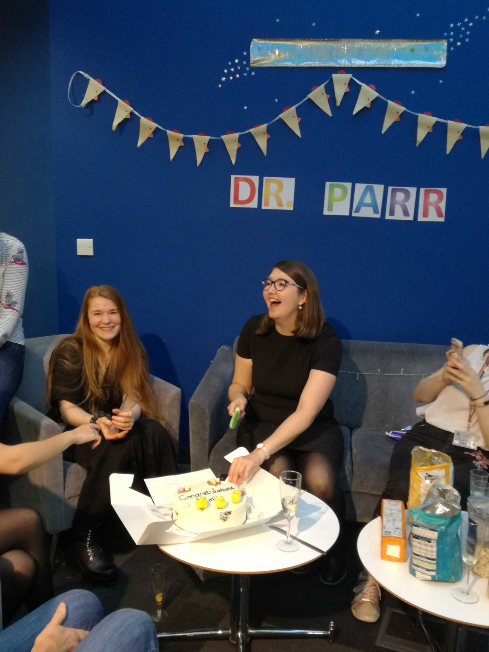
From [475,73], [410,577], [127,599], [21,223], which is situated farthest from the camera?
[21,223]

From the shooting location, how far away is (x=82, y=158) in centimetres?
347

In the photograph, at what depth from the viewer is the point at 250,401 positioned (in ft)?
8.87

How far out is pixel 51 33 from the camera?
134 inches

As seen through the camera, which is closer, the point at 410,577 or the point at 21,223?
the point at 410,577

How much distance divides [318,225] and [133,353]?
1304mm

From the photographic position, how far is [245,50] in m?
3.19

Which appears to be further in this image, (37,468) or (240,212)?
(240,212)

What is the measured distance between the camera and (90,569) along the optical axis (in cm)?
231

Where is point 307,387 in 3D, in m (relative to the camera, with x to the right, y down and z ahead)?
(0.27, 0.26, 2.42)

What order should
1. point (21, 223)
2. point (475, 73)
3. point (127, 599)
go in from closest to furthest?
point (127, 599) < point (475, 73) < point (21, 223)

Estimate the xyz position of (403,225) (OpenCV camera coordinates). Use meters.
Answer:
(0.88, -0.56, 3.18)

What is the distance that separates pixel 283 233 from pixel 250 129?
614 millimetres

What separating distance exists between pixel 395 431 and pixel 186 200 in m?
1.78

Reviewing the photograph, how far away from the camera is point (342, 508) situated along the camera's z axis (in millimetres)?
2352

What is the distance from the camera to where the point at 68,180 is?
3.51 m

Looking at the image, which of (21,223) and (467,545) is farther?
(21,223)

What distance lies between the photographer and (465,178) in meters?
3.09

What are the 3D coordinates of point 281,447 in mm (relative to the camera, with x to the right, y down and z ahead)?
(152, 501, 2318)

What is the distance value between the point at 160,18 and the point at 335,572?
3051 mm

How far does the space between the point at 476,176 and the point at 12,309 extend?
98.7 inches

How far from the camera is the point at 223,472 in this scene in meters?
2.62

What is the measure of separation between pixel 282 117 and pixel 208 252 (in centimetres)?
86
